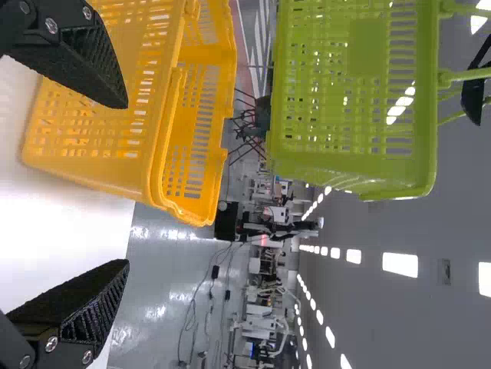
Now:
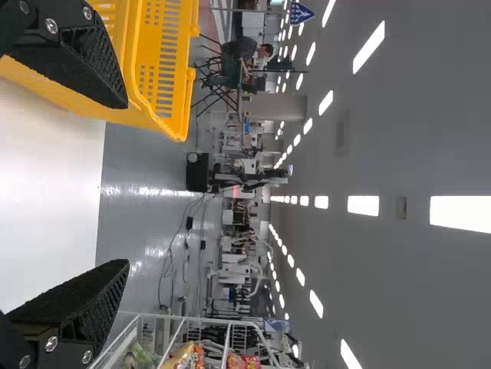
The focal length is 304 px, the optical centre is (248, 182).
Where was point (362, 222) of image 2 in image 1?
[400, 283]
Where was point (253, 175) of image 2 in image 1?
[282, 226]
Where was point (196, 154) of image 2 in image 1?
[225, 203]
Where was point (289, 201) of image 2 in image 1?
[319, 251]
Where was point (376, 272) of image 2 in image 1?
[417, 342]
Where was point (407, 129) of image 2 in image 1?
[447, 186]
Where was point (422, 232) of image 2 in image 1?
[468, 300]
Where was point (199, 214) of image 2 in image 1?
[225, 263]
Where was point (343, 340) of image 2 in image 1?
out of view
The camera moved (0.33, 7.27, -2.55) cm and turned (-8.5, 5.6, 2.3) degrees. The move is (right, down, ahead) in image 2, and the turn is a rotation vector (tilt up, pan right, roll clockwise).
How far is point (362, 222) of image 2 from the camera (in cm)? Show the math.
Same point in image 1: (400, 283)
Lens distortion: small
With the camera's turn undone = (400, 283) rotated by (8.5, -5.6, -2.3) degrees = (363, 227)
Shift in y = 227 − 222 = 5 px, too small to triangulate
Depth by eye ≈ 455.7 cm
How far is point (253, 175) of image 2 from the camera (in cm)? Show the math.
Same point in image 1: (282, 226)
Lens distortion: small
With the camera's turn undone = (282, 226) rotated by (8.5, -5.6, -2.3) degrees = (253, 180)
Shift in y = 180 − 175 = 5 px, too small to triangulate
Depth by eye ≈ 463.9 cm
